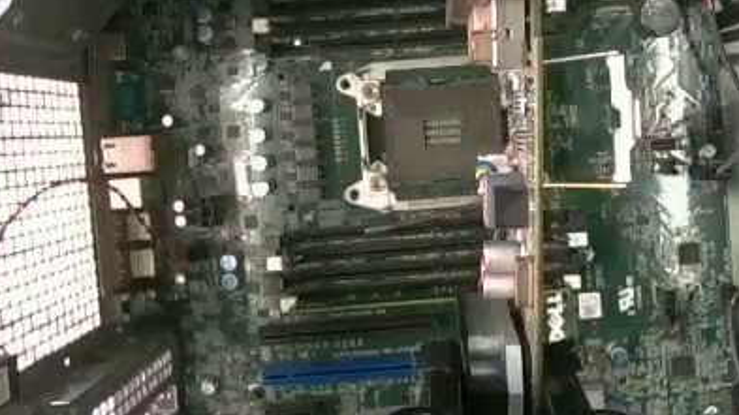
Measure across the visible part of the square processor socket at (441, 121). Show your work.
Actual span ≈ 4.7 cm
Endpoints: (439, 85), (446, 178)
Span in the image = √((446 − 439)² + (178 − 85)²) = 93 px
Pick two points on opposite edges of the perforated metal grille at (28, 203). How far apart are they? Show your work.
Actual span ≈ 11.2 cm
Endpoints: (17, 75), (42, 358)
Span in the image = √((42 − 17)² + (358 − 75)²) = 284 px
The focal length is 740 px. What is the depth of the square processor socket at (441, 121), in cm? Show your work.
Depth = focal length × actual span ÷ span in the image = 740 × 4.7 ÷ 93 = 37.4 cm
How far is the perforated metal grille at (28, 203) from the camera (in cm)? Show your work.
Depth = focal length × actual span ÷ span in the image = 740 × 11.2 ÷ 284 = 29.2 cm
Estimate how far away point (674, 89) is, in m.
0.377
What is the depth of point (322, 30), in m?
0.371
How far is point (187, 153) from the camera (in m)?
0.373
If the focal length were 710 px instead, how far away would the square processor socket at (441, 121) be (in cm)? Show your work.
Depth = focal length × actual span ÷ span in the image = 710 × 4.7 ÷ 93 = 35.9 cm
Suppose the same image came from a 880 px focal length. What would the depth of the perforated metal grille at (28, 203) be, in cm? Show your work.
Depth = focal length × actual span ÷ span in the image = 880 × 11.2 ÷ 284 = 34.7 cm
